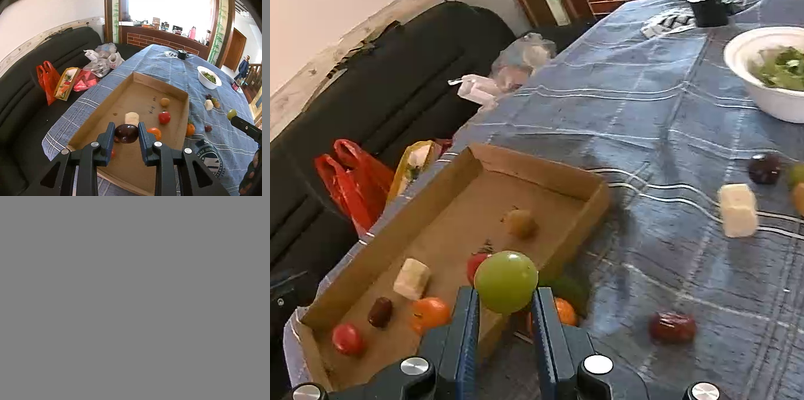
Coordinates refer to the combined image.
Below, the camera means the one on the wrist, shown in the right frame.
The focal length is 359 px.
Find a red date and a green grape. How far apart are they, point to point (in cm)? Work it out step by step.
Red date: pixel (672, 326), depth ≈ 19.5 cm
Green grape: pixel (505, 281), depth ≈ 12.2 cm
Offset in the image plane ≈ 11.4 cm
Depth offset = 19.5 − 12.2 = 7.3 cm
Total distance = √(offset in the image plane² + depth offset²) = √(11.4² + 7.3²) = 13.5 cm
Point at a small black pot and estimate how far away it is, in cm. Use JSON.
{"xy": [711, 10], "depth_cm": 41.5}
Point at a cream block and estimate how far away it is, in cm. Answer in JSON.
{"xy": [737, 210], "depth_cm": 21.1}
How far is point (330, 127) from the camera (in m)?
1.134
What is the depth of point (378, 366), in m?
0.295
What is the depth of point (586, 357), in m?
0.082
